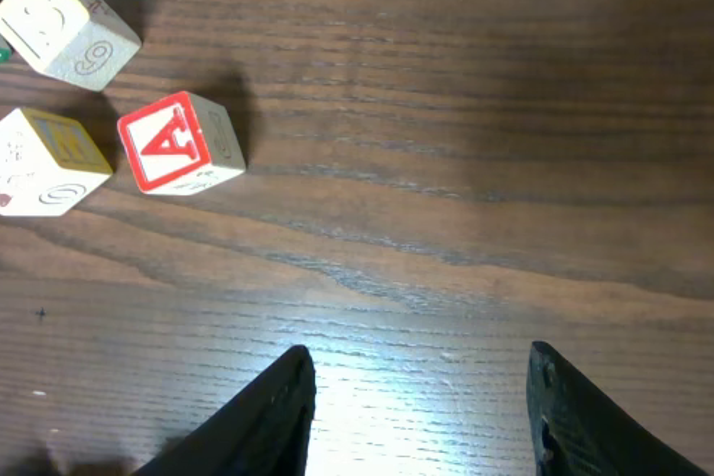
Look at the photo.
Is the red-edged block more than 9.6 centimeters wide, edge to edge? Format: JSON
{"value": false}
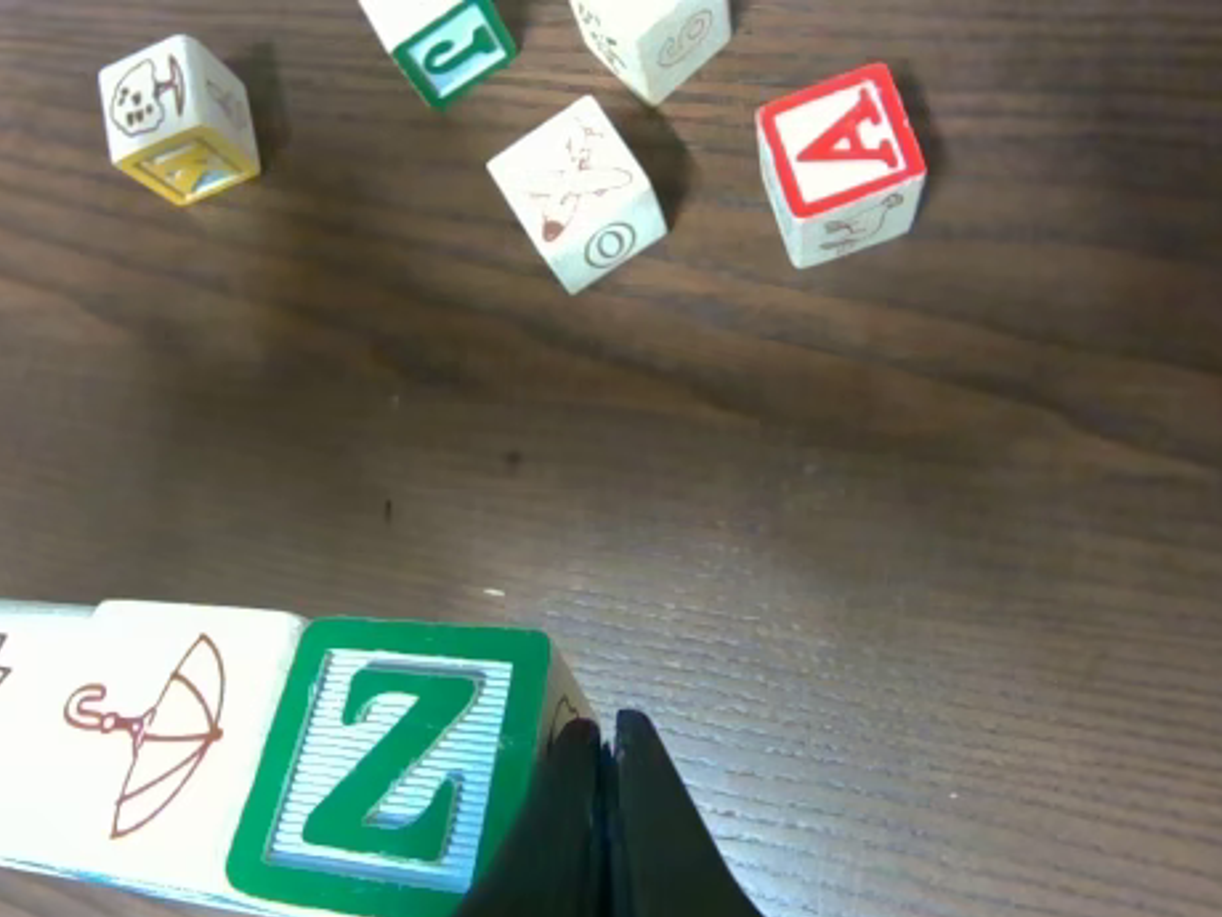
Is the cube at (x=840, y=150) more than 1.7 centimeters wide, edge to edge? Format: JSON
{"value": true}
